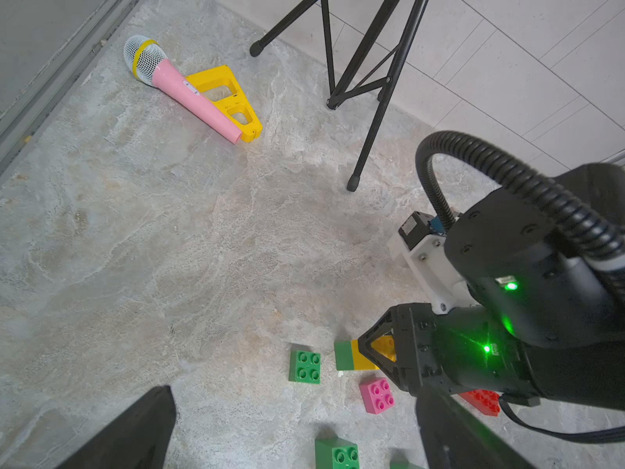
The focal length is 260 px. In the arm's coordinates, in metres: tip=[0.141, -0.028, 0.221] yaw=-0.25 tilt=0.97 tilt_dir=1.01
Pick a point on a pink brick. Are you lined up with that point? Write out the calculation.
Pink brick: pixel (375, 391)
Where the gripper would land if lowered vertically: (213, 383)
Offset right in the picture ≈ 0.196 m
Offset up in the picture ≈ -0.012 m
Picture right, in the arm's axes = (cos(yaw), sin(yaw)) = (cos(-0.25), sin(-0.25)) = (0.969, -0.247)
Picture up, in the arm's axes = (-sin(yaw), cos(yaw)) = (0.247, 0.969)
Move = offset right × picture right + offset up × picture up = 0.196 × (0.969, -0.247) + (-0.012) × (0.247, 0.969) = (0.187, -0.060) m
Goal = tip + move = (0.141, -0.028) + (0.187, -0.060) = (0.328, -0.088) m
Distance to move = √(0.187² + (-0.060)²) = 0.196 m
Lined up (within 0.02 m)? 0.196 ≥ 0.02, so no
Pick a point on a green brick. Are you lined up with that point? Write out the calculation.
Green brick: pixel (305, 360)
Where the gripper would land if lowered vertically: (213, 383)
Offset right in the picture ≈ 0.098 m
Offset up in the picture ≈ 0.021 m
Picture right, in the arm's axes = (cos(yaw), sin(yaw)) = (cos(-0.25), sin(-0.25)) = (0.969, -0.247)
Picture up, in the arm's axes = (-sin(yaw), cos(yaw)) = (0.247, 0.969)
Move = offset right × picture right + offset up × picture up = 0.098 × (0.969, -0.247) + 0.021 × (0.247, 0.969) = (0.100, -0.004) m
Goal = tip + move = (0.141, -0.028) + (0.100, -0.004) = (0.241, -0.032) m
Distance to move = √(0.100² + (-0.004)²) = 0.100 m
Lined up (within 0.02 m)? 0.100 ≥ 0.02, so no
